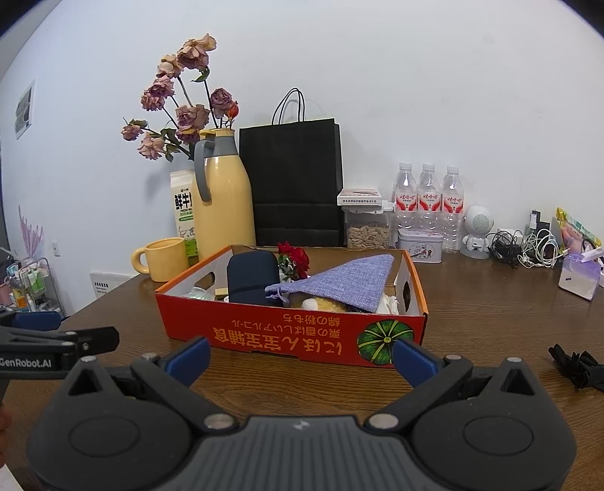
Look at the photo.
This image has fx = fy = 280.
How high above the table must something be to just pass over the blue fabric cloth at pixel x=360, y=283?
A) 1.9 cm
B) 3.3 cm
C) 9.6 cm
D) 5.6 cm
C) 9.6 cm

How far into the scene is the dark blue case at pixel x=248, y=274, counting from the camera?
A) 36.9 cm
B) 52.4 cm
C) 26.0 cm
A) 36.9 cm

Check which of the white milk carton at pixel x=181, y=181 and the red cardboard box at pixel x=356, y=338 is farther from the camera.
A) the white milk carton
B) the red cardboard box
A) the white milk carton

